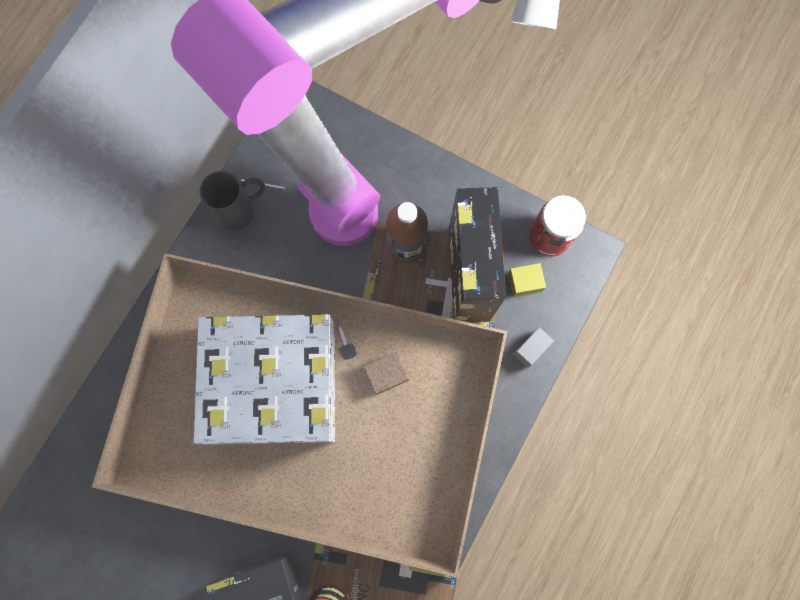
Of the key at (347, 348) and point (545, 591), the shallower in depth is the key at (347, 348).
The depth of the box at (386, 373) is 1.23 meters.
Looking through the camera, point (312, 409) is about 1.15 meters away.
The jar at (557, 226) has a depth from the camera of 1.19 meters.
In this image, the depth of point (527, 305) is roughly 1.28 meters.
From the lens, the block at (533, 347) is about 1.23 meters away.
